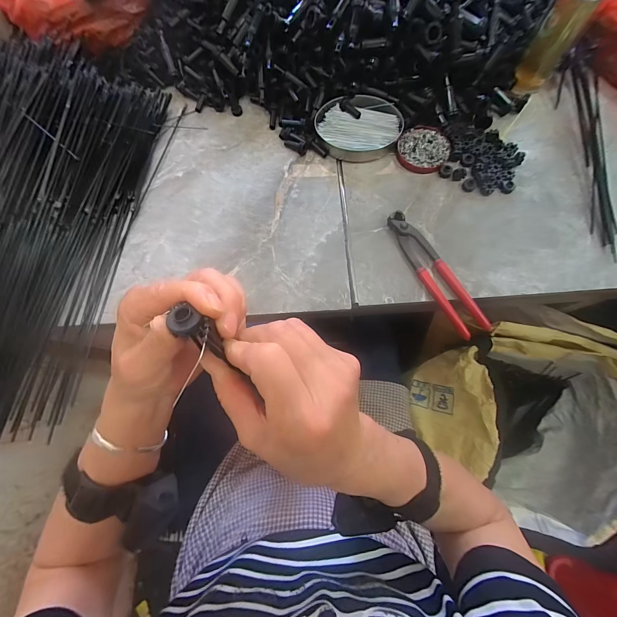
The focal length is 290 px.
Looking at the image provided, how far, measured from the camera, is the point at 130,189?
0.45m

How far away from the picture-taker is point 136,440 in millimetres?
250

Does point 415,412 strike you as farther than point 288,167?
Yes

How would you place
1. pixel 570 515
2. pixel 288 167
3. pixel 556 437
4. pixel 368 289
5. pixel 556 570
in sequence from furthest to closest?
pixel 556 570 → pixel 556 437 → pixel 570 515 → pixel 288 167 → pixel 368 289

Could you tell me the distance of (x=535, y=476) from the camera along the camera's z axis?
0.59 metres

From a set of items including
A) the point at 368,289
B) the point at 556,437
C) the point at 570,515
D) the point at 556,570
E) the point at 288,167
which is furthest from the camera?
the point at 556,570

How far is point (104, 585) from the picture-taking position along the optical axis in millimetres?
258

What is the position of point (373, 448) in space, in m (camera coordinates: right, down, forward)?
(0.047, 0.103, 0.213)

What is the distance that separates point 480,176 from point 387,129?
0.524 feet

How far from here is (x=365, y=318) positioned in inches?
32.12

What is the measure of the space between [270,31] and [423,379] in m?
0.67

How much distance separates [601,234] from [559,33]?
0.30m

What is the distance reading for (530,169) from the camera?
454 millimetres

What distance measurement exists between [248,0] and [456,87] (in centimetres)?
34.9

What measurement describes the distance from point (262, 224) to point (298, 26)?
0.30 m

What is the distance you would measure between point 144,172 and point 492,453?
718mm

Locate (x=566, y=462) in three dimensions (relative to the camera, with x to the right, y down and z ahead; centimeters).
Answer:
(49.9, 29.8, 56.2)

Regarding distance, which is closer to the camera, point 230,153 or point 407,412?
point 230,153

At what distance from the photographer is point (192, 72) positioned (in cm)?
49.9

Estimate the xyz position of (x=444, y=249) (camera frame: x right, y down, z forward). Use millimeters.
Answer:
(196, -85, 421)

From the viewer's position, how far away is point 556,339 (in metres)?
0.51

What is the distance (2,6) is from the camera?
1.622 feet

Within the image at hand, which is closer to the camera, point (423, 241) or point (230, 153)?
point (423, 241)
